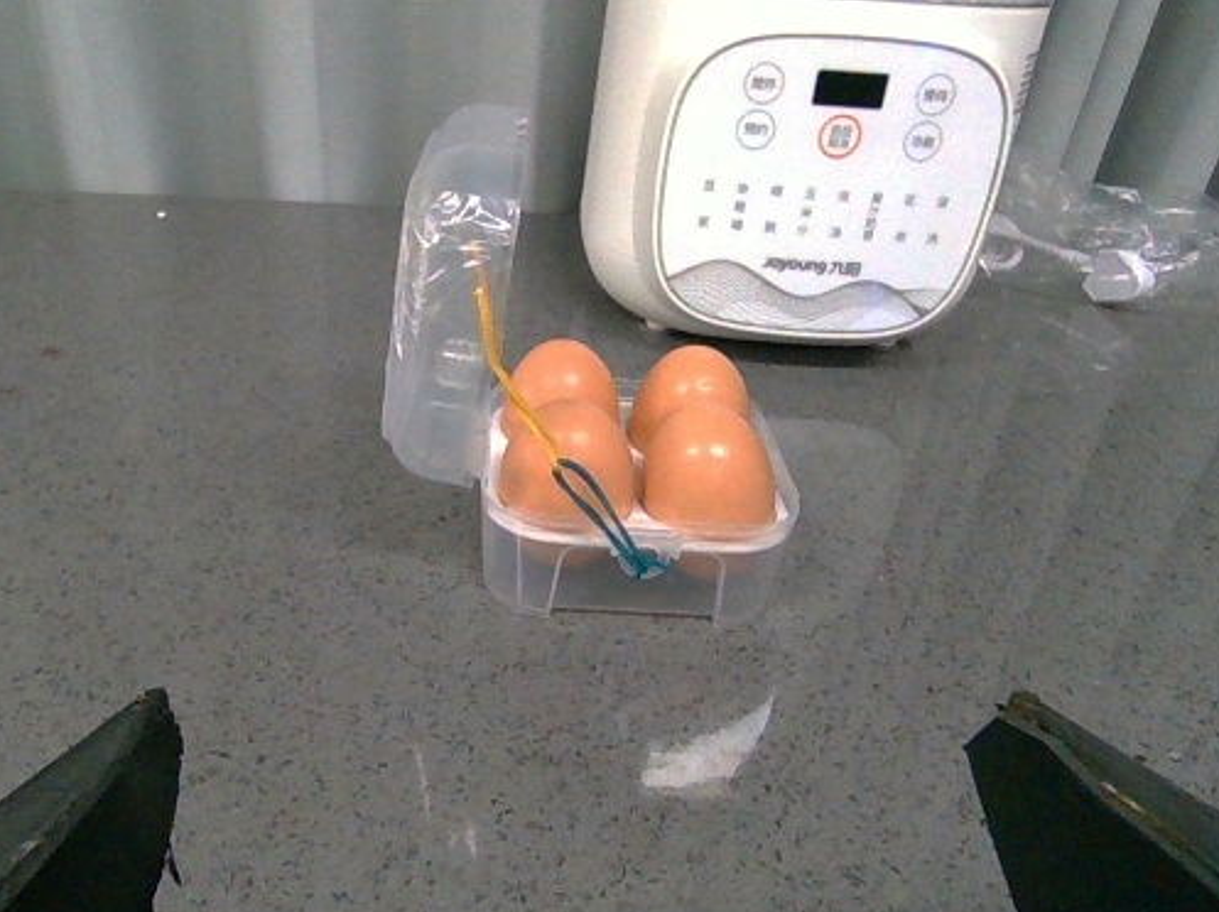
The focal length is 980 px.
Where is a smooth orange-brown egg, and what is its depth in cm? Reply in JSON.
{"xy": [695, 373], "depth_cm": 33.4}
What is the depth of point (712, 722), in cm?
27.5
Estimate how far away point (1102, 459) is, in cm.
42.5
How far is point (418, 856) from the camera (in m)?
0.231
